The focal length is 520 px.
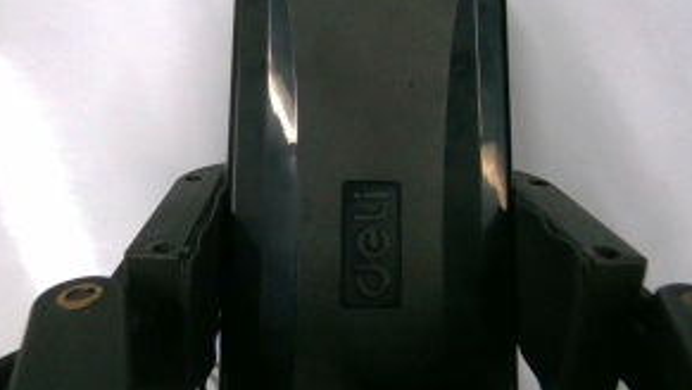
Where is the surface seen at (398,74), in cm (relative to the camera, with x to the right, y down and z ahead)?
(0.8, -1.9, 8.0)

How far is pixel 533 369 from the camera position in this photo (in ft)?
0.249

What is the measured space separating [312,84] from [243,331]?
0.039 meters

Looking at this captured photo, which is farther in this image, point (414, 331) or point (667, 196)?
point (667, 196)

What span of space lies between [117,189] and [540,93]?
10.3cm

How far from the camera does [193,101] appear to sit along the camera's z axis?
11.6 cm

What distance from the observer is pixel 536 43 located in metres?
0.130

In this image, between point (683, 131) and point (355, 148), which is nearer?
point (355, 148)

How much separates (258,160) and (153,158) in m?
0.047

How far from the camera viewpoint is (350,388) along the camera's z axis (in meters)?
0.077

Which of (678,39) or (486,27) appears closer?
(486,27)

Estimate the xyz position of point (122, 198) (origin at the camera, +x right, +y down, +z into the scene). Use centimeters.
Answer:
(-5.0, 0.1, 11.2)

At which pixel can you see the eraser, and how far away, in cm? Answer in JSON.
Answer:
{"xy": [369, 117], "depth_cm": 8.0}

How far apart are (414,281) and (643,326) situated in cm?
2.9

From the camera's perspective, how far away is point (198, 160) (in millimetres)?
115

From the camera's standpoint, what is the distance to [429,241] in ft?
0.259

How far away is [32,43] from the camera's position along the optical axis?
0.113 metres

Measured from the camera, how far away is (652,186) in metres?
0.131
